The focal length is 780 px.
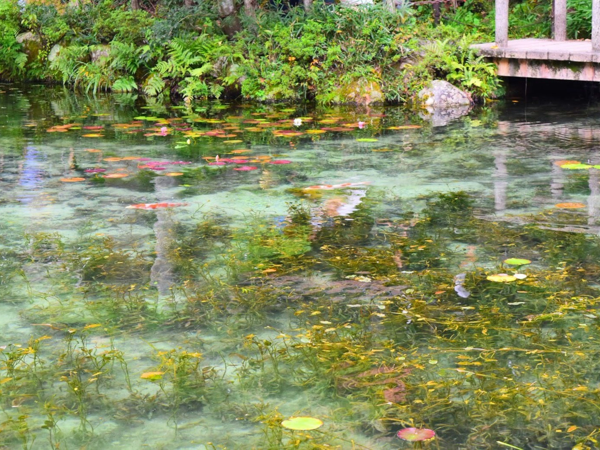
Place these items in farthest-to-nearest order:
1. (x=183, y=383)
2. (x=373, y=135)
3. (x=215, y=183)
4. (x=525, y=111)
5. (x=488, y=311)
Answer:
1. (x=525, y=111)
2. (x=373, y=135)
3. (x=215, y=183)
4. (x=488, y=311)
5. (x=183, y=383)

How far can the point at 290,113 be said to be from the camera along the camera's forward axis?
9242 millimetres

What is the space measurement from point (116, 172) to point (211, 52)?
5.31 metres

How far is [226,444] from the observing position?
2.27 metres

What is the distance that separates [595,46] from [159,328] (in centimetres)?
701

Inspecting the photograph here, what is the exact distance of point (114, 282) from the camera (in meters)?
3.62

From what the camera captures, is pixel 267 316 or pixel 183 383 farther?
pixel 267 316

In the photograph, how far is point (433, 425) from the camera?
2337 millimetres

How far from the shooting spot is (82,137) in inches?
305

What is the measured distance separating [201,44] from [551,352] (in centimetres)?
917

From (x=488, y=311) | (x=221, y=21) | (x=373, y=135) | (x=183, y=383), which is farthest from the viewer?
(x=221, y=21)

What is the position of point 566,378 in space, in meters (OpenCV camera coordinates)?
(0.88, 0.51, 2.59)

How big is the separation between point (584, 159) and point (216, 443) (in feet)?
14.9

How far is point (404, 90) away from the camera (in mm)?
9735

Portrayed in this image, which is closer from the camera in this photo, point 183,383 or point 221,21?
point 183,383

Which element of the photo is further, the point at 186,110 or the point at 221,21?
the point at 221,21

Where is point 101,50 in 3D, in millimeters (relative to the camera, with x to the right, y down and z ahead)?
(-3174, -2791, 12486)

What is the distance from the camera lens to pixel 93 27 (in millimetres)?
12781

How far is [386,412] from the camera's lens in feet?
7.95

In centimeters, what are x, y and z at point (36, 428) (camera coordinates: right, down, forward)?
(-80, 62, 238)

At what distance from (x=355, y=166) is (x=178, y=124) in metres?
3.09

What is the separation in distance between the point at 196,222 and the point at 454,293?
1.80 metres

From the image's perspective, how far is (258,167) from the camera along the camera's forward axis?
20.0 feet
